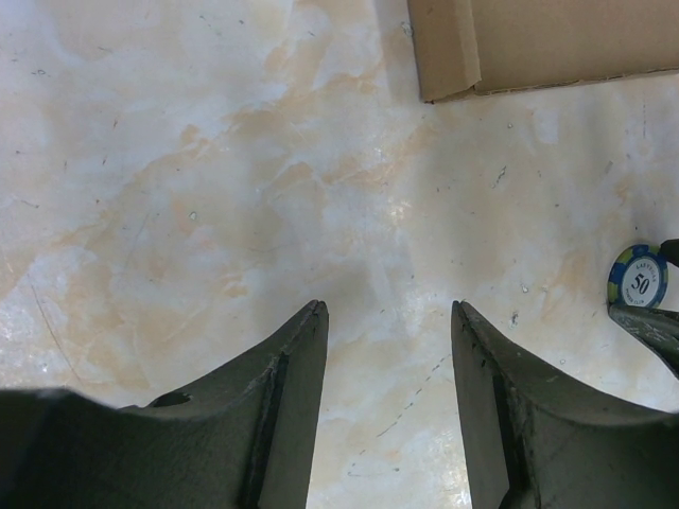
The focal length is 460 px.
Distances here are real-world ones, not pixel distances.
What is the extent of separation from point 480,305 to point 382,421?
0.06 meters

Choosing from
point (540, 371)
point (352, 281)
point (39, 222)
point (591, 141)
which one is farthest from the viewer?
point (591, 141)

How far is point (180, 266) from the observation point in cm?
15.9

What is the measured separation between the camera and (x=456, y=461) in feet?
0.67

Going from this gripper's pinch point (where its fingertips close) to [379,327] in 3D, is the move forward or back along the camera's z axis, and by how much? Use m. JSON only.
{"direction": "forward", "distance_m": 0.034}

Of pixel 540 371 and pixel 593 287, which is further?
pixel 593 287

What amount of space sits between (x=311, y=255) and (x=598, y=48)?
15.5 cm

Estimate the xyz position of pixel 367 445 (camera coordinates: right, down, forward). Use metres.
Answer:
(0.012, 0.079, 0.189)

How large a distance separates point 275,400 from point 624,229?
202 millimetres

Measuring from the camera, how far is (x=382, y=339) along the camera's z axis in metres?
0.18

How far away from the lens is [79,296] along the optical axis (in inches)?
5.98

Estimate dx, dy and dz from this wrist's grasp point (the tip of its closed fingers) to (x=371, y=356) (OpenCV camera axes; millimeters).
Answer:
(-3, 22, 35)

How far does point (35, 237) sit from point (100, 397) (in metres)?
0.06

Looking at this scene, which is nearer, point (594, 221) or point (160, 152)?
point (160, 152)

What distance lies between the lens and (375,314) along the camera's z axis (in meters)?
0.18

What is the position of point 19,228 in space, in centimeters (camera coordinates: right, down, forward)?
(-9.4, -0.8, 14.5)

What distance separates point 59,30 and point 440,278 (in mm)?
151

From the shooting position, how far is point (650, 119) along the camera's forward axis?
20.6 cm

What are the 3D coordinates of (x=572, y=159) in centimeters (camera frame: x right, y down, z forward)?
(10.5, -4.3, 19.6)

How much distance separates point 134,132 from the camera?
0.490ft

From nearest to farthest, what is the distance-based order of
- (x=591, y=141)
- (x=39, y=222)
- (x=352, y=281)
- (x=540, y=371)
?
(x=540, y=371)
(x=39, y=222)
(x=352, y=281)
(x=591, y=141)

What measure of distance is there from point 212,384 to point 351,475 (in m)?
0.13

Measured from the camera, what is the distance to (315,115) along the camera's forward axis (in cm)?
16.3

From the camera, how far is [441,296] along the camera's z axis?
0.19m

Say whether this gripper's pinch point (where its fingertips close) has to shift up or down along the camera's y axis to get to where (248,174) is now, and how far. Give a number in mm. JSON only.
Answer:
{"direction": "up", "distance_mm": 47}

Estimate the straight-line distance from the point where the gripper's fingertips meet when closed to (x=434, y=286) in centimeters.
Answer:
4.5

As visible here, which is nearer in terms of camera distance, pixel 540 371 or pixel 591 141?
pixel 540 371
